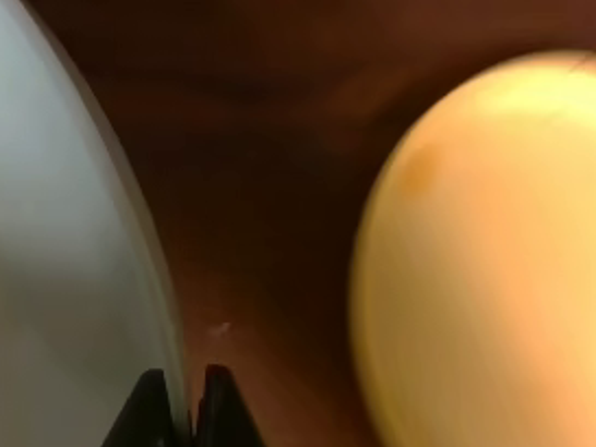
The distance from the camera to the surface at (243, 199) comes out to 256 mm.
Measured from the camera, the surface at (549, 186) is 298 mm away.
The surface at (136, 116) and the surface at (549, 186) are 165 mm apart.
